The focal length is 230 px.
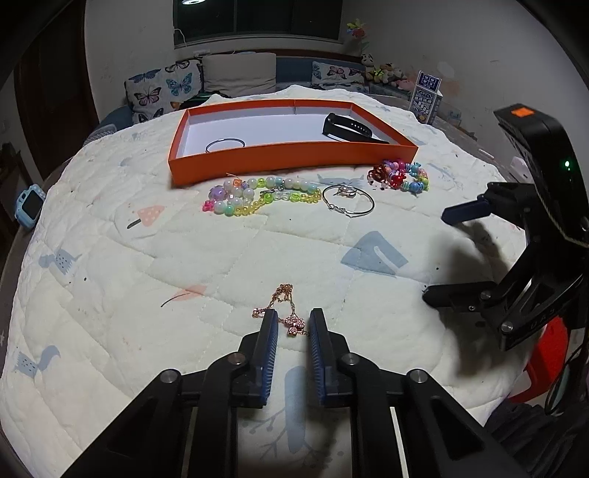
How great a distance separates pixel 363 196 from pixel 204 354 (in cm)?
18.7

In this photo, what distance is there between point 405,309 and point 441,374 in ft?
0.17

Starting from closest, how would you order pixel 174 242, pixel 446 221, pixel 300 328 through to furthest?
pixel 300 328, pixel 174 242, pixel 446 221

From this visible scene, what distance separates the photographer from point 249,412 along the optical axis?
0.09m

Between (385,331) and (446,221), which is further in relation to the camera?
(446,221)

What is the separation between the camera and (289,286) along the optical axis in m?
0.14

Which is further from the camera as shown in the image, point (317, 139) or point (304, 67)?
point (304, 67)

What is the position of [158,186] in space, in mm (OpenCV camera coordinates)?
(-143, -73, 197)

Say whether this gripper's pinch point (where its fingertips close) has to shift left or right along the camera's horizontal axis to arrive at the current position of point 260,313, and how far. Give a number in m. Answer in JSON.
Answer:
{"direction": "left", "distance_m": 0.020}

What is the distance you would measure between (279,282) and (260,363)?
70 millimetres

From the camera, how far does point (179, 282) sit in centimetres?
13.6

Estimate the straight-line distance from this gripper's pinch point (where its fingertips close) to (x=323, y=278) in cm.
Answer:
3.1

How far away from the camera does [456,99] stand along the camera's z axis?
122.2 centimetres

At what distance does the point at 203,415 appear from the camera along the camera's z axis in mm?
48

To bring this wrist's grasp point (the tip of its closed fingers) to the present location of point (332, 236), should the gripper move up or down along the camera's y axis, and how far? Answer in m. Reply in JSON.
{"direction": "up", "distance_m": 0.049}

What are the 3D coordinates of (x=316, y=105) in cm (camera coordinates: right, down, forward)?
(3.8, -26.7, 33.7)

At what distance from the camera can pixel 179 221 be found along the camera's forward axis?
168 mm

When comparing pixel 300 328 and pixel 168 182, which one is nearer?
pixel 300 328

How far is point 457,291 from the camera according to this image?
11.7 cm

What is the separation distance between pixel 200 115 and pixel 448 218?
1.230 feet

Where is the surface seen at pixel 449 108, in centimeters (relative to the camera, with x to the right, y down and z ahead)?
(130.2, -124.7, 126.5)

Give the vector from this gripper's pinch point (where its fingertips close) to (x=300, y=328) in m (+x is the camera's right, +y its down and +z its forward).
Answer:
(0.003, 0.007, -0.006)

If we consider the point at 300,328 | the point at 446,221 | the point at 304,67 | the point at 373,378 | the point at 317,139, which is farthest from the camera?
the point at 304,67

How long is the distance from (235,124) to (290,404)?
1.162ft

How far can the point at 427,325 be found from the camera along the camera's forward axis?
0.13m

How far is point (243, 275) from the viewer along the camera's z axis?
143mm

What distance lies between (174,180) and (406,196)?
235mm
